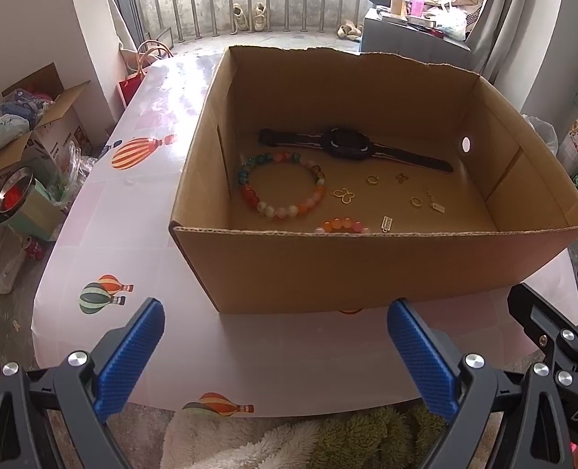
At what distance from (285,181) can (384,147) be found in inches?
5.11

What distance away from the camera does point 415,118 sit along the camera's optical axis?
0.296 meters

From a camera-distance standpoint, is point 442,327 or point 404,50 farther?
point 404,50

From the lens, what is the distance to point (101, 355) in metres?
0.065

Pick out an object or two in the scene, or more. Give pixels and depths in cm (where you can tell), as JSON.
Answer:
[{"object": "multicolour bead bracelet", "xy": [282, 190]}, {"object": "open carton", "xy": [25, 131]}, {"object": "butterfly charm", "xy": [342, 195], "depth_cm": 26.9}, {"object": "orange bead bracelet", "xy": [342, 225]}, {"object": "black watch", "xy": [349, 145], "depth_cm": 29.4}, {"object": "open cardboard box", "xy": [362, 270], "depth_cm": 14.7}]

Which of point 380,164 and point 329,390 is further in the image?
point 380,164

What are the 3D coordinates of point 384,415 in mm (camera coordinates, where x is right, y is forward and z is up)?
(75, 170, -140)

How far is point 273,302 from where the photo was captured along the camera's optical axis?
18.8 cm

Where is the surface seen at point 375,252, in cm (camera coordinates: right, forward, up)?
(4.1, 12.8, -0.9)

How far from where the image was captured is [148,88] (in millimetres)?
411

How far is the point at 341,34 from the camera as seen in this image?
5.875 ft

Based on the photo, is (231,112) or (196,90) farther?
(196,90)

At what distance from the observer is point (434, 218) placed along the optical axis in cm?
26.1

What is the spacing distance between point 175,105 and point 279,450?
18.03 inches

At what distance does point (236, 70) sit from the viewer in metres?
0.238

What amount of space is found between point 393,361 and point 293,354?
8.2 centimetres

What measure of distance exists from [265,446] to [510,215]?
12.66 inches

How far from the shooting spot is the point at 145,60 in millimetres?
985
